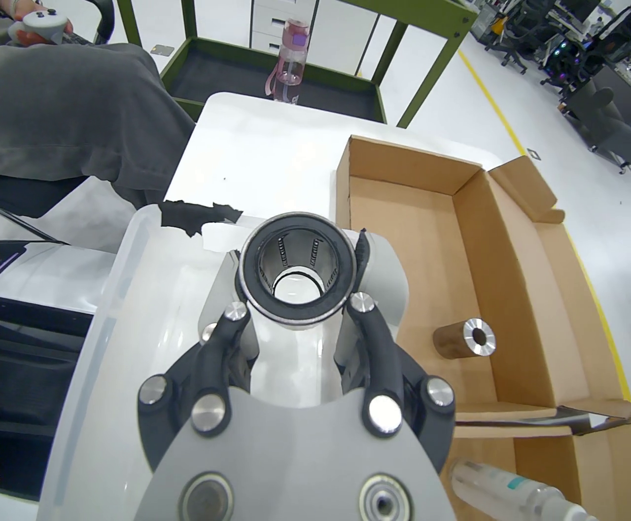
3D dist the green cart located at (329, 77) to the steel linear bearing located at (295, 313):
0.952 meters.
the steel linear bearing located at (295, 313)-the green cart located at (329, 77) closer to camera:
The steel linear bearing.
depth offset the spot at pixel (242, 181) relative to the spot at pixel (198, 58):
-0.402 meters.
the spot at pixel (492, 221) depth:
0.316 meters.
